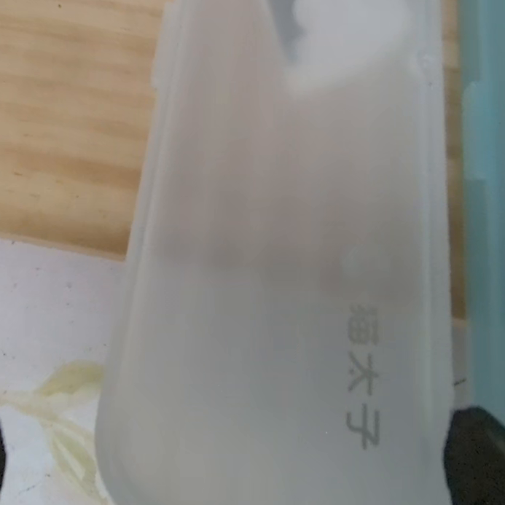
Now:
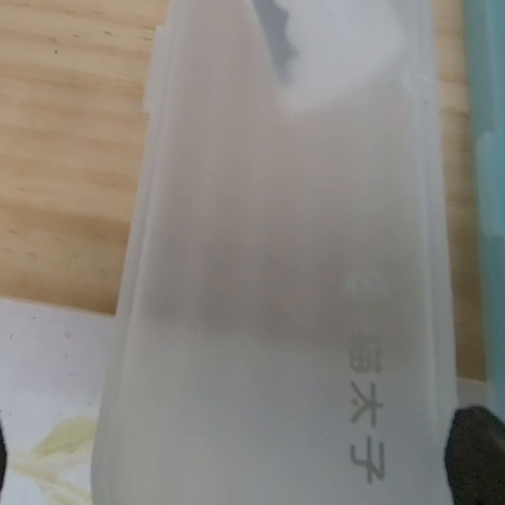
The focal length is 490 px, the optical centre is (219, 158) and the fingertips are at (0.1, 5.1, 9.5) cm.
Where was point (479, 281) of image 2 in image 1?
[462, 226]
